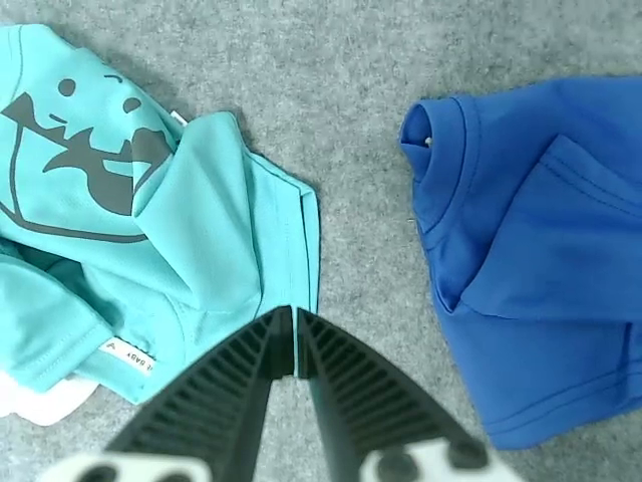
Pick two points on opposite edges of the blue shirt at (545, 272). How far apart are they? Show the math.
Real span ≈ 18.0 cm
Endpoints: (517, 89), (569, 428)
Apparent span = √((569 − 517)² + (428 − 89)²) = 343 px
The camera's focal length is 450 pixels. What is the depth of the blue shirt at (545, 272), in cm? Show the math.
Distance = focal length × real span / apparent span = 450 × 18.0 / 343 = 23.6 cm
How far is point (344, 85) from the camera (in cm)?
26.1
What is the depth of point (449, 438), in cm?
8.1
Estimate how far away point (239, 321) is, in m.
0.262
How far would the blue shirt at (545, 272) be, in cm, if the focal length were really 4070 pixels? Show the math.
Distance = focal length × real span / apparent span = 4070 × 18.0 / 343 = 213.6 cm
